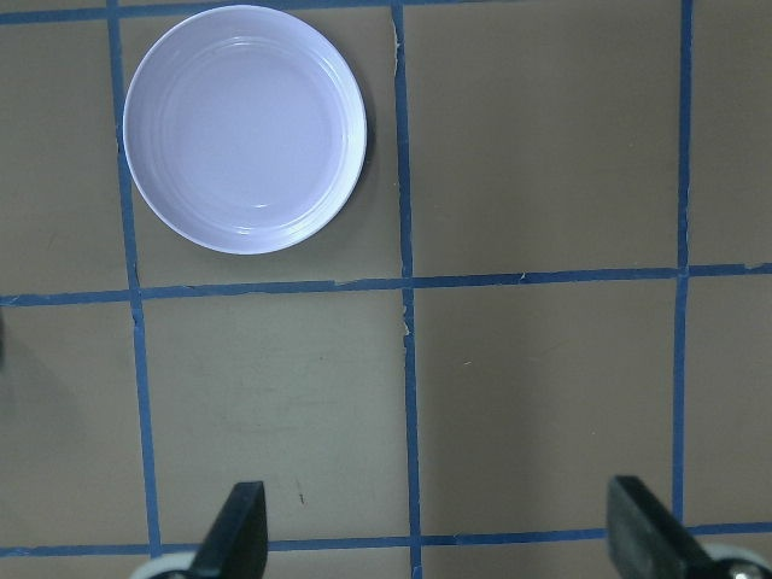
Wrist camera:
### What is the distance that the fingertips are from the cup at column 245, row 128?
Distance is 40.1 centimeters.

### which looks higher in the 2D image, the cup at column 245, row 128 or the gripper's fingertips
In the 2D image, the cup at column 245, row 128 appears higher than the gripper's fingertips.

